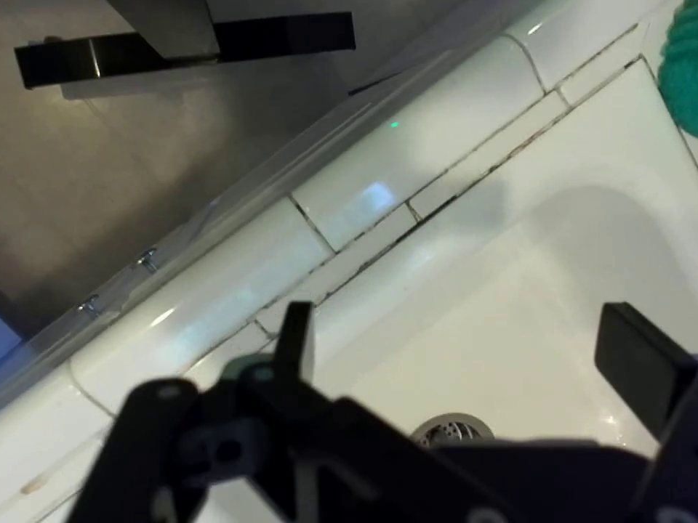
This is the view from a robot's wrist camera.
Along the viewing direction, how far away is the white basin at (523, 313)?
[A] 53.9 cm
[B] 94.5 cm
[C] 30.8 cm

A

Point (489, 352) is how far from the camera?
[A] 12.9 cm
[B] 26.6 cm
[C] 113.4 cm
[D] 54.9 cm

D

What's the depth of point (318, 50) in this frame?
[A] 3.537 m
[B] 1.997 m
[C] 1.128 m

C

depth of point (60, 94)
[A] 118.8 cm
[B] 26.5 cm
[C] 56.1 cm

A

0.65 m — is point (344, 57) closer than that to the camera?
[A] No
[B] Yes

A

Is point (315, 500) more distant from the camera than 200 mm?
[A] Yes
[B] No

B

